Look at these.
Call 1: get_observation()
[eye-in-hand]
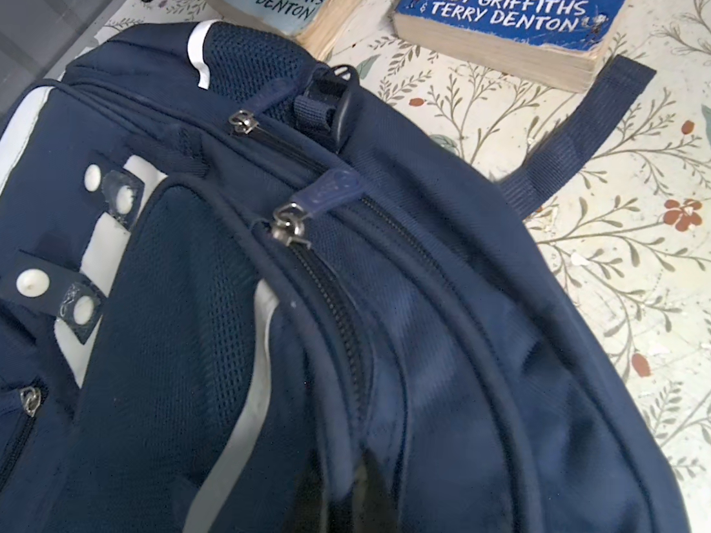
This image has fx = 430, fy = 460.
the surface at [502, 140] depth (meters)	0.269
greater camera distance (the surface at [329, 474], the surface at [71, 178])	surface at [71, 178]
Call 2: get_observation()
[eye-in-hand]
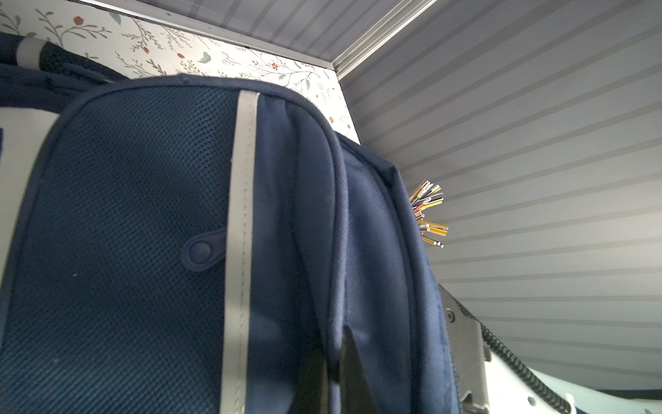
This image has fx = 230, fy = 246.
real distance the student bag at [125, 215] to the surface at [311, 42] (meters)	0.616
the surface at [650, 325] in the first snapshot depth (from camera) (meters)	0.230
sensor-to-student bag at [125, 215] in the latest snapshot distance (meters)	0.098
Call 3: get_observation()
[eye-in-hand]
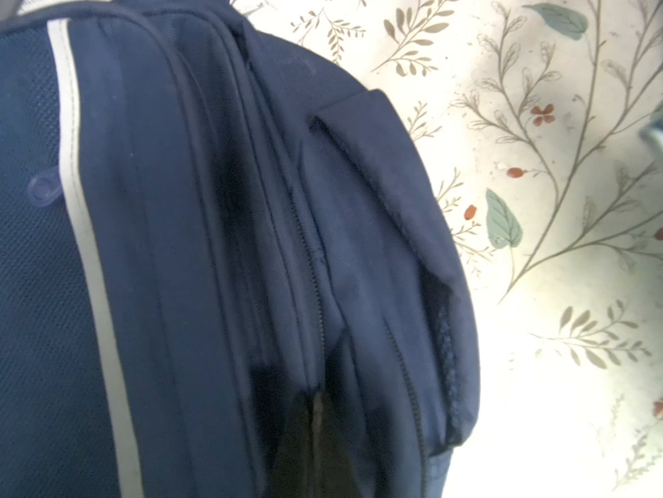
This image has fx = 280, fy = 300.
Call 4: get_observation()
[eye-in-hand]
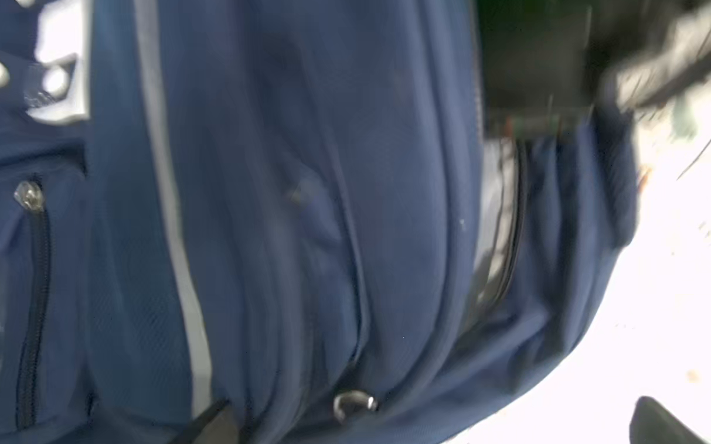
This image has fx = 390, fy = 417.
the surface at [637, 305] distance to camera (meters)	0.216
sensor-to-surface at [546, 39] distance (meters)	0.083
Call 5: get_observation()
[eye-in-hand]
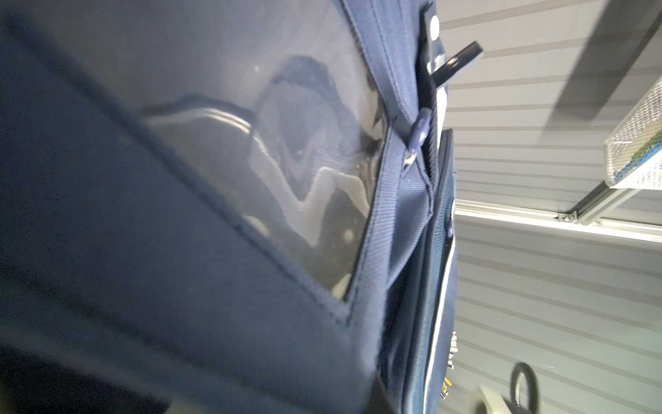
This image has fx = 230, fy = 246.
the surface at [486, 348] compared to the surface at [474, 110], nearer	surface at [474, 110]
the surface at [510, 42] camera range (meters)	0.352
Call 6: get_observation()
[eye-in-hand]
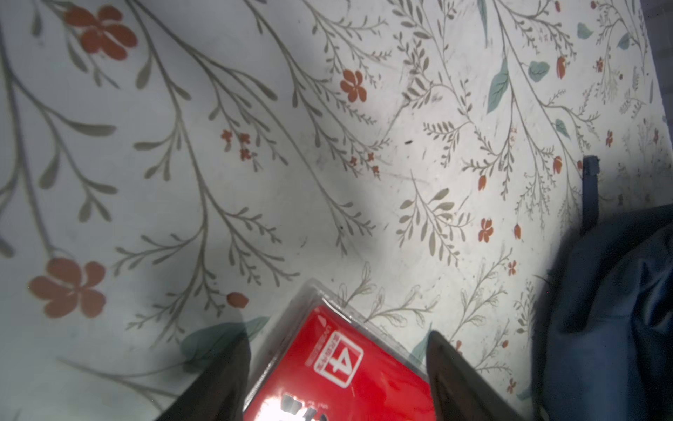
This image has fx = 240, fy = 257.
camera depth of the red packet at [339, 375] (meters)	0.109
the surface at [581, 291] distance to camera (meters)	0.182
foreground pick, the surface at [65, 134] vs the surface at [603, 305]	surface at [65, 134]
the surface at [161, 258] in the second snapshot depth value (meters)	0.095
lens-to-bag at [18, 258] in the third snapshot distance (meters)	0.092
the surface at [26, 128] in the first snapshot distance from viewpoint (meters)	0.261
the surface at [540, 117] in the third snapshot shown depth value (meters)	0.165
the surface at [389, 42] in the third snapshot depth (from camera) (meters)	0.183
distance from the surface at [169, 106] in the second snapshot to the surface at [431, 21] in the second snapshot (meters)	0.660
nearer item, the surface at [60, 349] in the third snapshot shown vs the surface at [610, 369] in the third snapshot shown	surface at [60, 349] in the third snapshot shown
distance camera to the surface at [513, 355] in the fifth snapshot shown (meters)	0.631
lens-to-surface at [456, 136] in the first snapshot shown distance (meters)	0.276
